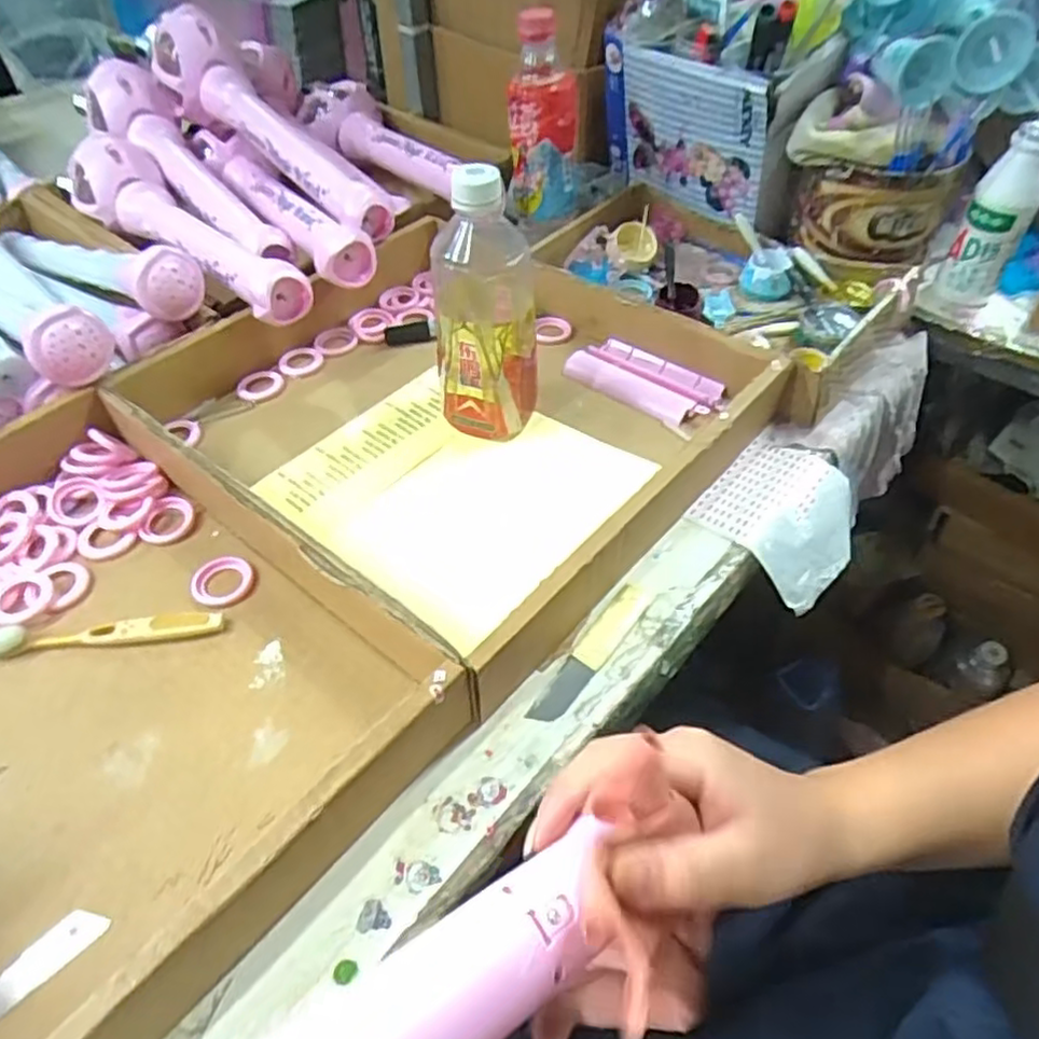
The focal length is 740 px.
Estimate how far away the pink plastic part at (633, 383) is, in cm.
59.9
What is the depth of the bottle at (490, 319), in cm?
50.7
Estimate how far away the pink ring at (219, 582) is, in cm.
47.0
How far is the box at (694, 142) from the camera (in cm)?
68.5
